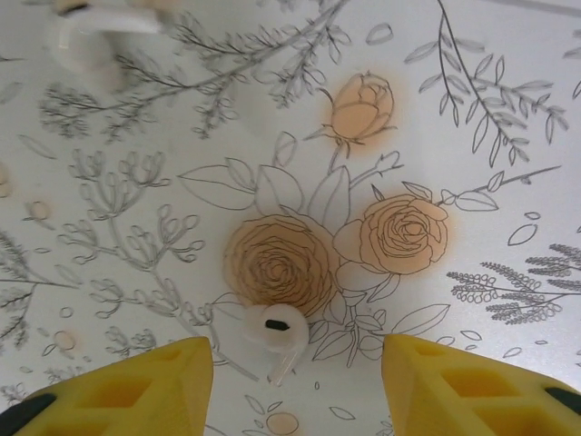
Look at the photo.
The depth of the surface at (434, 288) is 4 in.
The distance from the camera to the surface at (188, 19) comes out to 4 in.
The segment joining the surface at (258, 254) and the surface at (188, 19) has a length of 3 in.
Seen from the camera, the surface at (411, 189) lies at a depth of 4 in.
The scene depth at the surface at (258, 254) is 5 in.
